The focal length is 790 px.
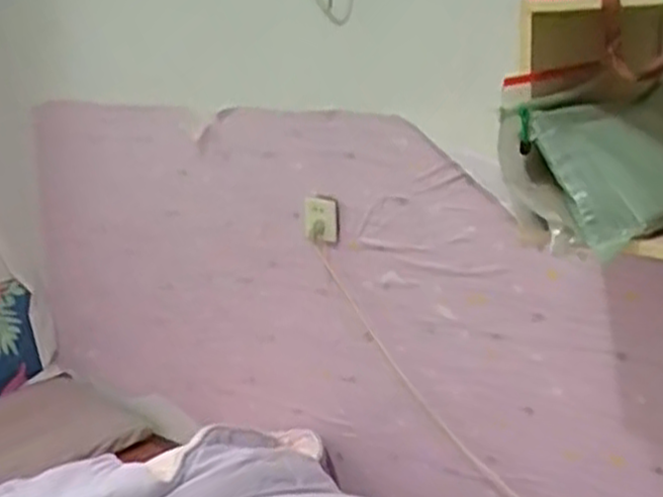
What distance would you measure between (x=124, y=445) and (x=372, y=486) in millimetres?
767

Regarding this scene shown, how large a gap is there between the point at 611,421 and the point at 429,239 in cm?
45.6

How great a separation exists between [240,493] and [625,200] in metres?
0.811

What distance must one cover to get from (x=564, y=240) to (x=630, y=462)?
55.2 centimetres

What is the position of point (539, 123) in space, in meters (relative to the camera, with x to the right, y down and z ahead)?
(0.266, -0.160, 1.008)

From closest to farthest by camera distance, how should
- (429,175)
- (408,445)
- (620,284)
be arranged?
(620,284) < (429,175) < (408,445)

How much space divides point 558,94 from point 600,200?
15.4cm

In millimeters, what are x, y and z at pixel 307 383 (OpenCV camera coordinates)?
(-54, 312, 1841)

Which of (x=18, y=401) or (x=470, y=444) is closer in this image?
(x=470, y=444)

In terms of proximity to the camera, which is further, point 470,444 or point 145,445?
point 145,445

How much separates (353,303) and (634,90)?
2.607 feet

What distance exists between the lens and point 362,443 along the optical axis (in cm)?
174.2

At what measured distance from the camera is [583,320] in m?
1.333

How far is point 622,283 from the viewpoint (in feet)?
4.102

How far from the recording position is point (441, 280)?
4.889 feet

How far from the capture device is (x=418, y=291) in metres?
1.516

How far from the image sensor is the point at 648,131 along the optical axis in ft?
3.564

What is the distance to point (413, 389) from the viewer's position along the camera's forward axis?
1604 mm

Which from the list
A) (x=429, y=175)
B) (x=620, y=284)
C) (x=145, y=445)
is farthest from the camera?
(x=145, y=445)

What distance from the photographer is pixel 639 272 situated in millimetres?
1230

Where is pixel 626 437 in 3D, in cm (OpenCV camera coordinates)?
(50.3, 32.4, 134.0)

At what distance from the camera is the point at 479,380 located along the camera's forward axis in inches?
58.86

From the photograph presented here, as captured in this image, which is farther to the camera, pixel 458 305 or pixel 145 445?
pixel 145 445
